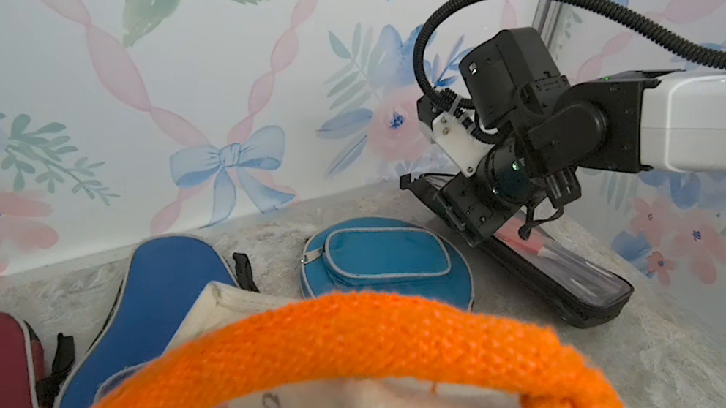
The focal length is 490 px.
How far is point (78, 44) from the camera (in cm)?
45.8
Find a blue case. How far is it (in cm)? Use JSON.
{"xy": [372, 253], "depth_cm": 56.0}
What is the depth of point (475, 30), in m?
0.73
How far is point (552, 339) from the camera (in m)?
0.09
